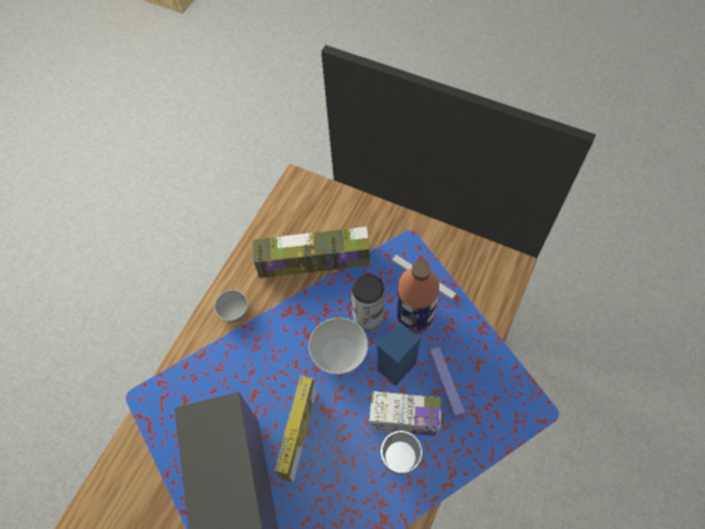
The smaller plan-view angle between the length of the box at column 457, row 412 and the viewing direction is 14 deg.
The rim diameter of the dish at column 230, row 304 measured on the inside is 2.2 in.
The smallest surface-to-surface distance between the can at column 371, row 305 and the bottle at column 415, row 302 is 0.9 in.
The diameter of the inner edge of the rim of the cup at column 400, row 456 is 2.4 in.
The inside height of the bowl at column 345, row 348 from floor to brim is 1.7 in.
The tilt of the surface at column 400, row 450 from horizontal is 0 deg.
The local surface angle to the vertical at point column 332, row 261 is 0 deg.
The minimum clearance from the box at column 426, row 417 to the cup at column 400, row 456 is 0.3 in.
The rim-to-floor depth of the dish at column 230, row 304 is 0.8 in.
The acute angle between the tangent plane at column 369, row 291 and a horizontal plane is 0 deg.
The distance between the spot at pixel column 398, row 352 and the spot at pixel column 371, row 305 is 3.5 in.
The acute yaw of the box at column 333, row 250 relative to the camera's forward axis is 87 deg.
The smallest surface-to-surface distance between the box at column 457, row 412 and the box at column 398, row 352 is 1.0 in.
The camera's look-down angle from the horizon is 62 deg.
